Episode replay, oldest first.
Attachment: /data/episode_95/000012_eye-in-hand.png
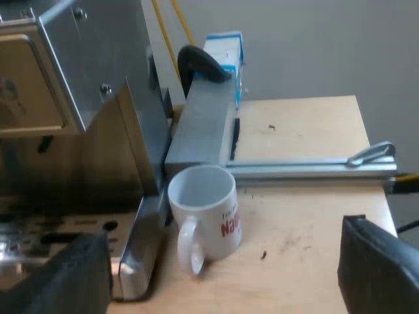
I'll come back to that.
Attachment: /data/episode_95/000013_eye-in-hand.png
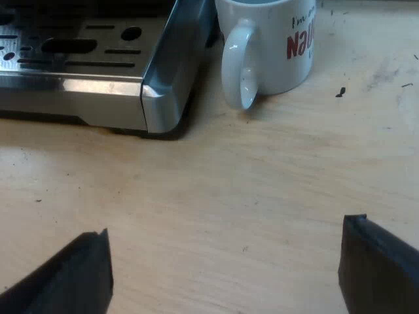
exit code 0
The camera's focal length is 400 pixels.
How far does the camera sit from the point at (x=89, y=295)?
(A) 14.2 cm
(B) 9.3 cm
B
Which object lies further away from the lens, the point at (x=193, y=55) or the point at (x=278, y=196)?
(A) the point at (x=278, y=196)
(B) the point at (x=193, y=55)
B
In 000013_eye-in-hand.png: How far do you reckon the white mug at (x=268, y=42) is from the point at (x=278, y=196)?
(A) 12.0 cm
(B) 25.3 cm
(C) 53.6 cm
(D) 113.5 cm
A
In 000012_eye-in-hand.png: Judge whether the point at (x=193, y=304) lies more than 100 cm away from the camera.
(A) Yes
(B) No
B
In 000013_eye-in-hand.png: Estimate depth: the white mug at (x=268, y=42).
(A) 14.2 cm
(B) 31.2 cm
B
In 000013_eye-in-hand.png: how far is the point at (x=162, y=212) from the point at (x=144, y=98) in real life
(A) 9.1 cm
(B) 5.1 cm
A
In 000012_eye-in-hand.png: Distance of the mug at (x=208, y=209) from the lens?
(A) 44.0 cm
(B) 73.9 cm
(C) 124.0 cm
A
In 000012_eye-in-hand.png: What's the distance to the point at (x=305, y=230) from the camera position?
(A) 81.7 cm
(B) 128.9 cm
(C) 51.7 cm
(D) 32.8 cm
C
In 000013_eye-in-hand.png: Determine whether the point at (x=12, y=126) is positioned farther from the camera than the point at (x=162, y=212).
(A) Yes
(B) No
A
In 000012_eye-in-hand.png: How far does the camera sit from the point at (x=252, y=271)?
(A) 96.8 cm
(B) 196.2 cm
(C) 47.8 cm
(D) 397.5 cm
C
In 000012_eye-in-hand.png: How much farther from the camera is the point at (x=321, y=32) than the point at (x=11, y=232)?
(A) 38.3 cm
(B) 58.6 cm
B
